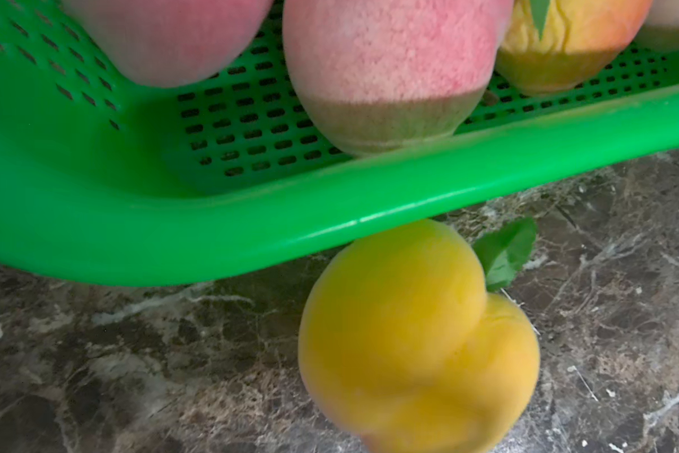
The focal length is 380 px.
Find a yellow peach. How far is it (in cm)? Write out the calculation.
Position in the image: (417, 349)
Opposite edges: (337, 255), (491, 448)
Size in pixels = √((491 - 337)² + (448 - 255)²) = 247 px
Actual size ≈ 7.5 cm
Depth = focal length × actual size / size in pixels = 380 × 7.5 / 247 = 11.5 cm
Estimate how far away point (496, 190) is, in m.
0.087
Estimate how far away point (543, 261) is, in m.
0.203
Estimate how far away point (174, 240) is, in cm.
7.1
